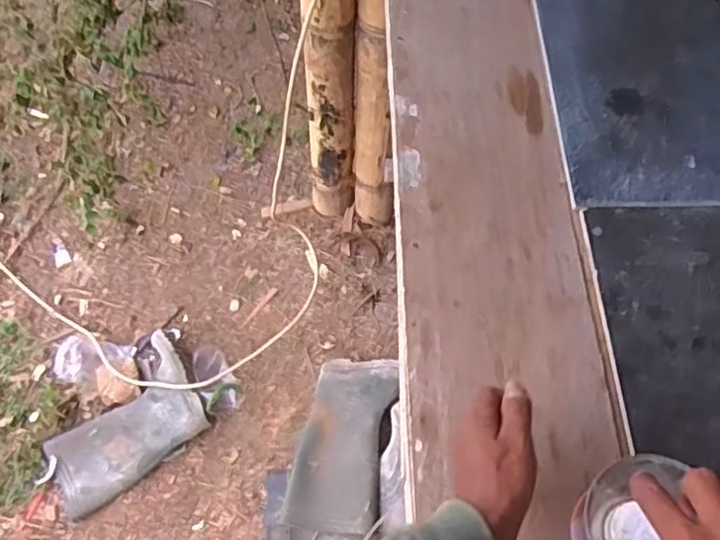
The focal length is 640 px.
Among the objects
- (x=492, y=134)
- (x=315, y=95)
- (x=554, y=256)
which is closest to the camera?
(x=554, y=256)

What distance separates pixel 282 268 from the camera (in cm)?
163.9

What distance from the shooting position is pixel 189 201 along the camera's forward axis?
1735 millimetres

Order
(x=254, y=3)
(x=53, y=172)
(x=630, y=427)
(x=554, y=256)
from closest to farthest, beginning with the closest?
(x=630, y=427) < (x=554, y=256) < (x=53, y=172) < (x=254, y=3)

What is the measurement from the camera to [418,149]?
749 millimetres

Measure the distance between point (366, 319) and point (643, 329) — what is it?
95.2cm

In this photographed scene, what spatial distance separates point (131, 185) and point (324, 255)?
0.574m

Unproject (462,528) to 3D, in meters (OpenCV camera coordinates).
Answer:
(0.068, 0.172, 0.422)

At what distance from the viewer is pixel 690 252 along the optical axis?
67.6 cm

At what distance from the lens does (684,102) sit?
77.1cm

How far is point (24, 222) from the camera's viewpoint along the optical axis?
1.749 m

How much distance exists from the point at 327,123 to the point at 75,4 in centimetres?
63.9

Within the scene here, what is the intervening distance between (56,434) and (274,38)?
133.1 centimetres

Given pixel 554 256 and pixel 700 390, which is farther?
pixel 554 256

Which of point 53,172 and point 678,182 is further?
point 53,172

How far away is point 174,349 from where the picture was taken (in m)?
1.461

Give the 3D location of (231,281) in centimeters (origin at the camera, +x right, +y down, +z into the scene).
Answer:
(-33.2, 2.9, 164.7)

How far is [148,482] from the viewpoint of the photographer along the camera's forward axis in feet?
4.587

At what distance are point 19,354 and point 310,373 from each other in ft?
2.416

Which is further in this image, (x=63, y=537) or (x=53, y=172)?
(x=53, y=172)

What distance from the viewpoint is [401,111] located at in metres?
0.776

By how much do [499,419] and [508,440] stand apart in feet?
0.080

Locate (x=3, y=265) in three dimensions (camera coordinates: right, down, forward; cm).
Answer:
(-94.4, -1.2, 168.2)
